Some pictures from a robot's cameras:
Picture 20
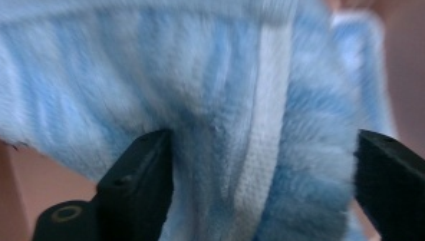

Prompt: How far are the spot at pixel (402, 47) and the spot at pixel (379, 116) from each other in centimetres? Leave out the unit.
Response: 4.3

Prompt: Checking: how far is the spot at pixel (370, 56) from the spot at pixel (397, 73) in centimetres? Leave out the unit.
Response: 1.8

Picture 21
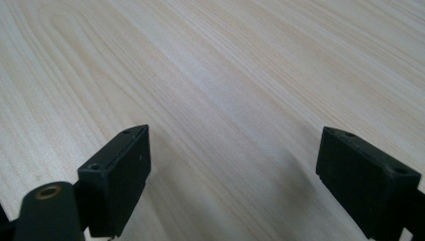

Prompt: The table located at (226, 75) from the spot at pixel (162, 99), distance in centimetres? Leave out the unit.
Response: 4.0

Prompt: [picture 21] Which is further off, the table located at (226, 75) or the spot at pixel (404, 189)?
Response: table located at (226, 75)

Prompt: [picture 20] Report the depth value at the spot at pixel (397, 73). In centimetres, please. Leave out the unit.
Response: 16.6

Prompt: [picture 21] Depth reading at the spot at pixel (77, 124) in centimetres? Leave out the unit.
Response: 11.7

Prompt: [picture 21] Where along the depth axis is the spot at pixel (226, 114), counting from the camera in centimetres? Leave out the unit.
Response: 12.2

